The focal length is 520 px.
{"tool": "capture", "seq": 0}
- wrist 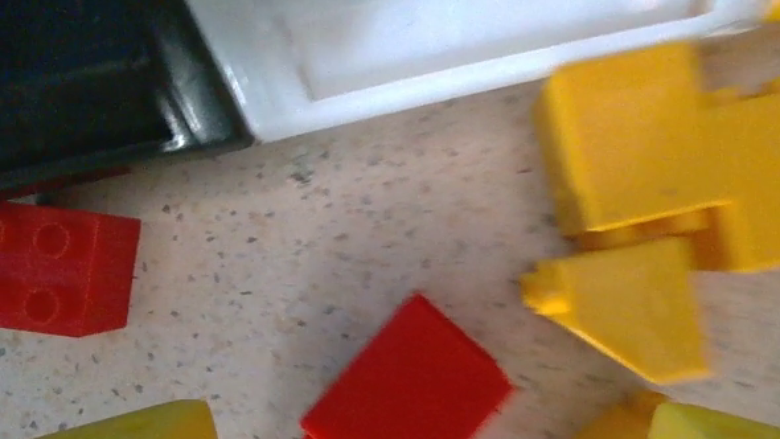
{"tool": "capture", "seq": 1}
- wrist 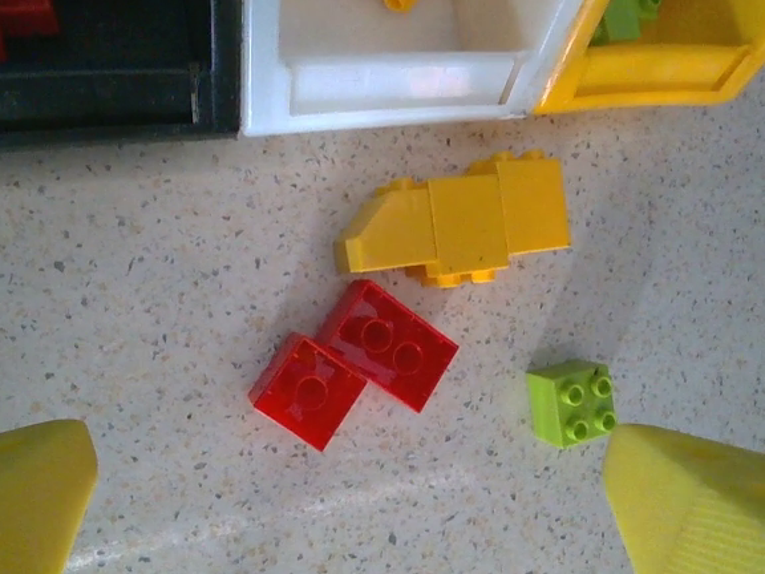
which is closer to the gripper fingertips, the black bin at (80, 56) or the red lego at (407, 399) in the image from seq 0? The red lego.
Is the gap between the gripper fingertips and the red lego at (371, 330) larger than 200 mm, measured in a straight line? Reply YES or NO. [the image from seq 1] NO.
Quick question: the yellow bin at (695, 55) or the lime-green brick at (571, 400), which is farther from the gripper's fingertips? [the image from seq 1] The yellow bin.
